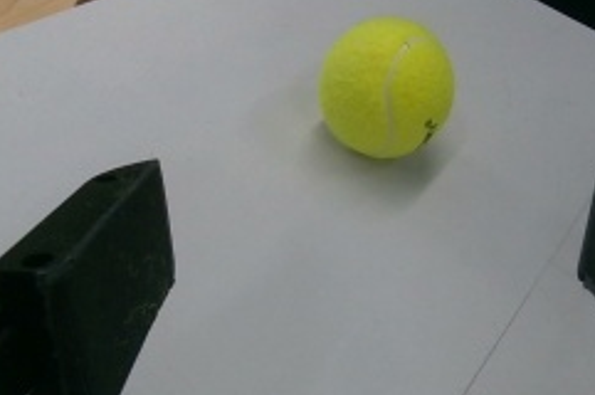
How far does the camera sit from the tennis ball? I'd estimate 23.7 centimeters.
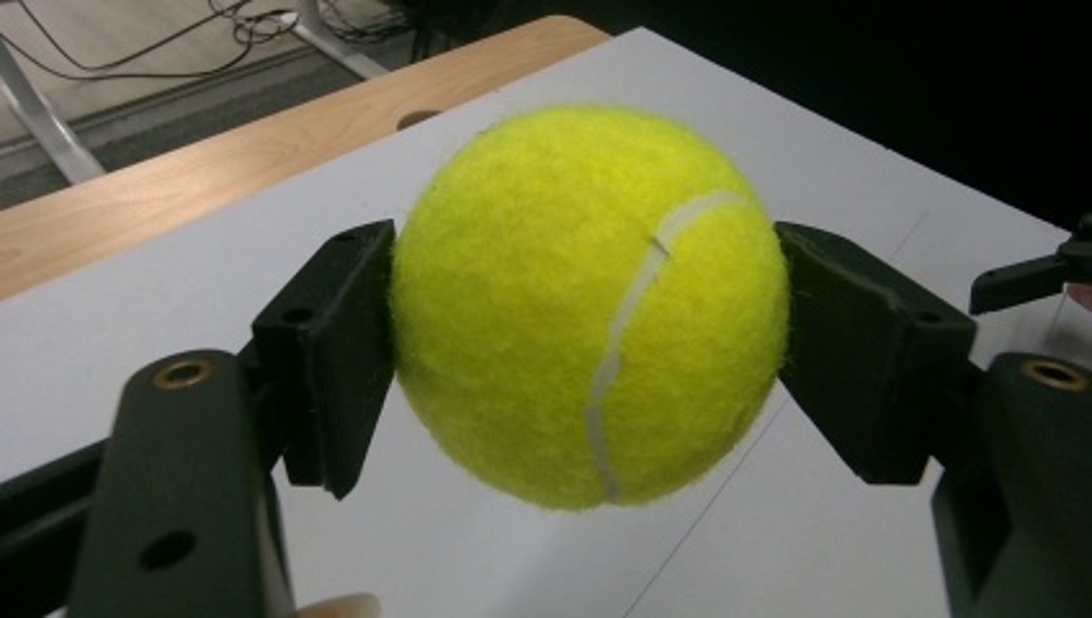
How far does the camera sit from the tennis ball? I'd estimate 6.3 centimeters.
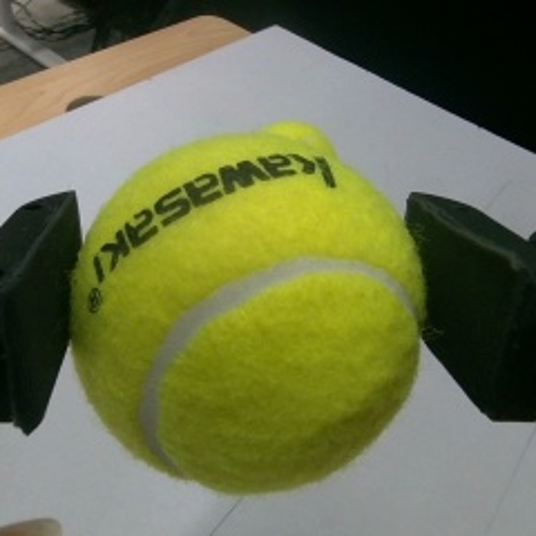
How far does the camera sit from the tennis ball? I'd estimate 6.0 centimeters.
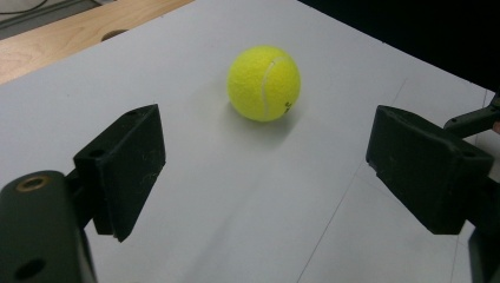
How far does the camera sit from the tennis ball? I'd estimate 20.4 centimeters.
